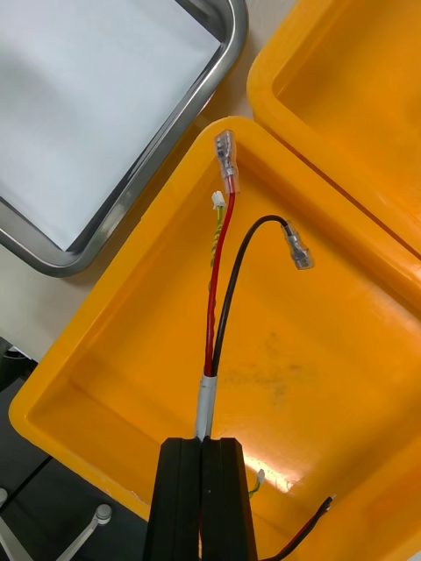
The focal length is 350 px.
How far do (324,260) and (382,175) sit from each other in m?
0.081

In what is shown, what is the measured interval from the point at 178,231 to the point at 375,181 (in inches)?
6.50

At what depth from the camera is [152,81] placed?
270mm

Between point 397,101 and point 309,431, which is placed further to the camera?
point 309,431

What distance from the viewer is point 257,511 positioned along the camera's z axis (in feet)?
1.214

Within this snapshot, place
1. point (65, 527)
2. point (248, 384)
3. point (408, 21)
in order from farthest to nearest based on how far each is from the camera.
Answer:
point (65, 527), point (248, 384), point (408, 21)

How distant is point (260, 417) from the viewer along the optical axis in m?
0.339

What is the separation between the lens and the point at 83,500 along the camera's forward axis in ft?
4.425

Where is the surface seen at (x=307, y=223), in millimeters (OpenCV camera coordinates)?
(87, -48, 287)

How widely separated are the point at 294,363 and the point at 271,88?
0.750 feet

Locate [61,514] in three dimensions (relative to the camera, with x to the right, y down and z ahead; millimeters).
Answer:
(-569, 946, 1378)

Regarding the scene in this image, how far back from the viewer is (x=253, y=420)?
0.340 metres

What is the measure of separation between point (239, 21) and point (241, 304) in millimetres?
212

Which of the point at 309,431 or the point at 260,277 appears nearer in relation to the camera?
the point at 260,277

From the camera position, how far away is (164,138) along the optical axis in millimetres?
256

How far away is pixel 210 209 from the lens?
0.292m

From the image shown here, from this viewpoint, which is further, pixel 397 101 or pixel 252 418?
pixel 252 418

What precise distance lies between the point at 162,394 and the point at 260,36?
0.320 metres

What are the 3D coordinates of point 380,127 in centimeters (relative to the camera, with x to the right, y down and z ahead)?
(13.7, -11.8, 26.4)

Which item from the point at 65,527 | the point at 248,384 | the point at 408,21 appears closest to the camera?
the point at 408,21

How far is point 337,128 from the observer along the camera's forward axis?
10.52 inches

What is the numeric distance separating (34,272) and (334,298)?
274 mm

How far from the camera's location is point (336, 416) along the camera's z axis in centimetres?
33.2
